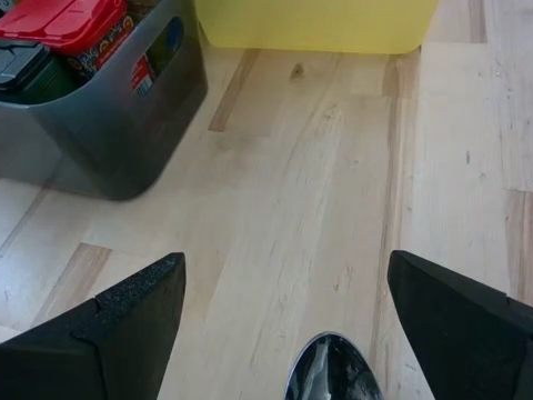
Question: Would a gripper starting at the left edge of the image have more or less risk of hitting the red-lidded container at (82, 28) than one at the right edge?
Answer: more

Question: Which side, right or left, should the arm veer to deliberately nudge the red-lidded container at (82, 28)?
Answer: left

